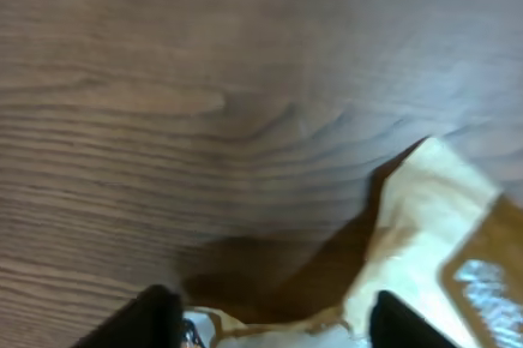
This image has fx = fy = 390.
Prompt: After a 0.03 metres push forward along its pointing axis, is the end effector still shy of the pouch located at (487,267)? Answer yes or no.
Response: yes

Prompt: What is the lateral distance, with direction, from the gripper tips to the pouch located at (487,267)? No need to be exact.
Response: Best guess: 0.10 metres to the right.

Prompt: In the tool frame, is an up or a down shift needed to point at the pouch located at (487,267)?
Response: It's down.

